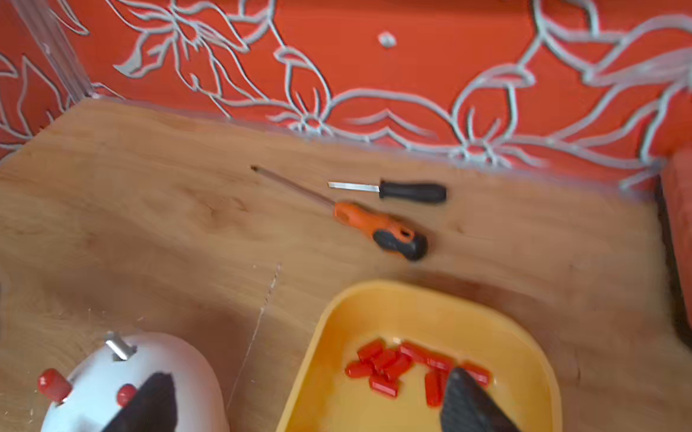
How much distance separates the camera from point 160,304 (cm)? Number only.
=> 42.2
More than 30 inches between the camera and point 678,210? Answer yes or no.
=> No
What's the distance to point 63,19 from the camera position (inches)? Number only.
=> 24.9
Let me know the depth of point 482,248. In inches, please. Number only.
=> 17.1
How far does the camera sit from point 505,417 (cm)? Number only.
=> 8.5
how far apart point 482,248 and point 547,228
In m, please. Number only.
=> 0.071
